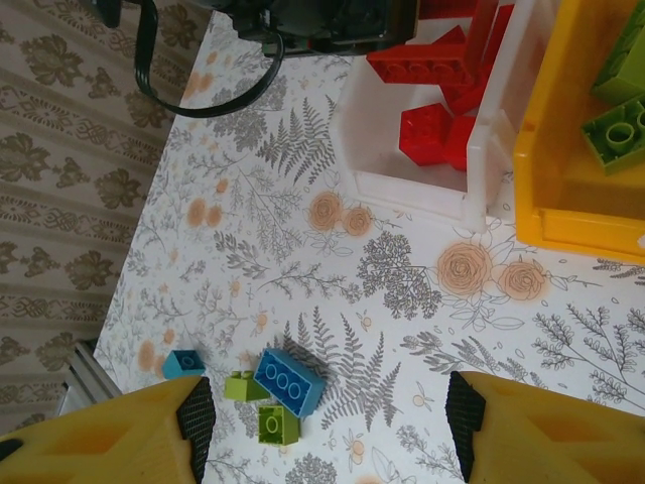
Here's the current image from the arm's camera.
Prompt: Please estimate how far the point at 490,326 lies from the point at 444,231. (Unit: mm) A rough figure will do. Return JSON.
Response: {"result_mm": 78}

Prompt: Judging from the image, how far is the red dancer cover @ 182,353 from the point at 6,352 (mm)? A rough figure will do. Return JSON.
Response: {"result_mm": null}

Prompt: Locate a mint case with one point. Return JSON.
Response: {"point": null}

Prompt: Point to the table. Return JSON.
Response: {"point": [302, 262]}

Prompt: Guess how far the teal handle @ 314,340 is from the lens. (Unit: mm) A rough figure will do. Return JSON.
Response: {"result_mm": null}

